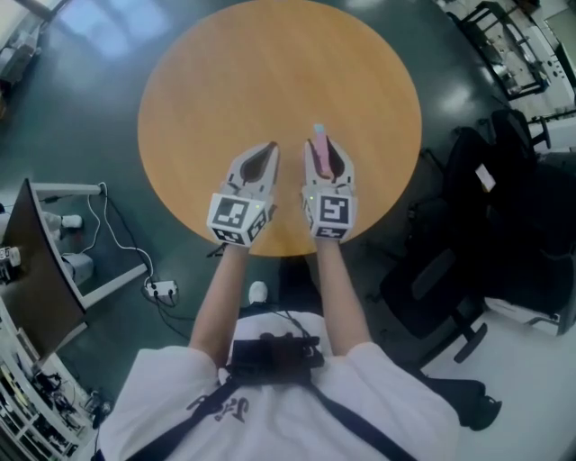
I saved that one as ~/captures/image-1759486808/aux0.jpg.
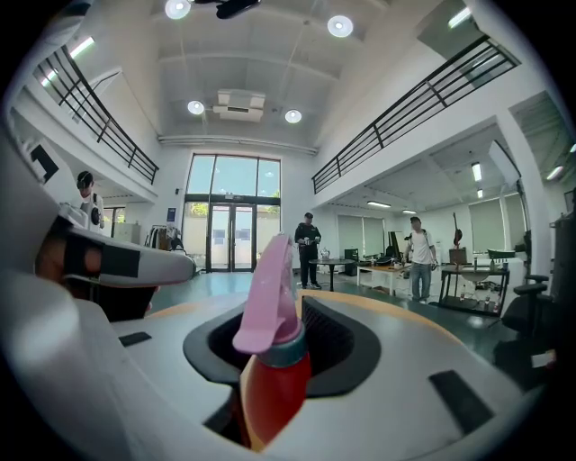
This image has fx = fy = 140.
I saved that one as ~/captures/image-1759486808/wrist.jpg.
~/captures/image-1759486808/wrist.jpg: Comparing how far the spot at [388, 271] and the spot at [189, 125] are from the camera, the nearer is the spot at [388, 271].
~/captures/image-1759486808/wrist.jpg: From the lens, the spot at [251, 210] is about 428 centimetres away.
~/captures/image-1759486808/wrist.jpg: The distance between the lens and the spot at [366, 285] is 298 centimetres.
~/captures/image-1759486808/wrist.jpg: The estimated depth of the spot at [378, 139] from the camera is 212 centimetres.
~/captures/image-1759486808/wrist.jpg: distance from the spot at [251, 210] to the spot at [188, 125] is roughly 396 centimetres
